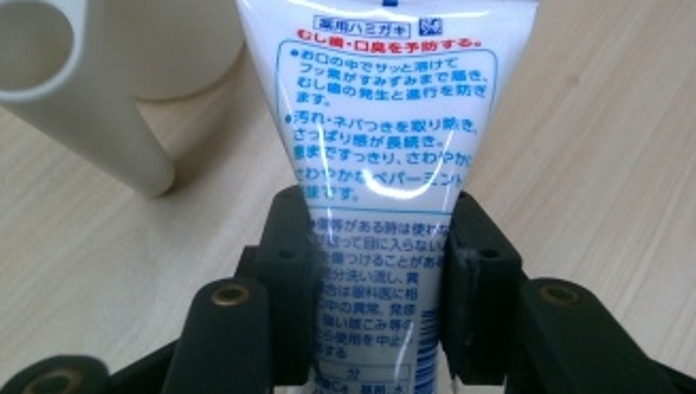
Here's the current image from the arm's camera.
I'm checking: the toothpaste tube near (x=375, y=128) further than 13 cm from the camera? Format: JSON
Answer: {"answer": false}
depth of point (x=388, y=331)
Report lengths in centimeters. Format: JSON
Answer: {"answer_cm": 8.7}
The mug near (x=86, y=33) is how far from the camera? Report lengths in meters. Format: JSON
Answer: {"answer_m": 0.084}
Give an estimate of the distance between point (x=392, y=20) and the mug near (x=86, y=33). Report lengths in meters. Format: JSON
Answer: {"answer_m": 0.058}
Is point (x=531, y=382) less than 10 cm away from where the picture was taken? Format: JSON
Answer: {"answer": true}
